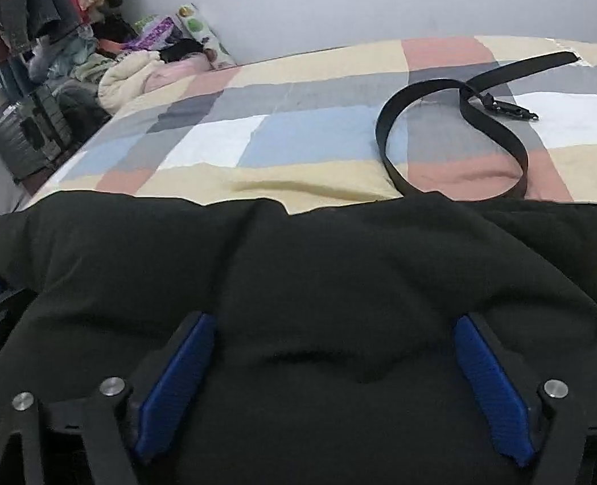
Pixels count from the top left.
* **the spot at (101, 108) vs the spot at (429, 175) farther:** The spot at (101, 108)
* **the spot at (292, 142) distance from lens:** 52 cm
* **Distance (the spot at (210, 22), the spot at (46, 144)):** 117 cm
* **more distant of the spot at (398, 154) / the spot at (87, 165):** The spot at (87, 165)
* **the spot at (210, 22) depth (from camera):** 171 cm
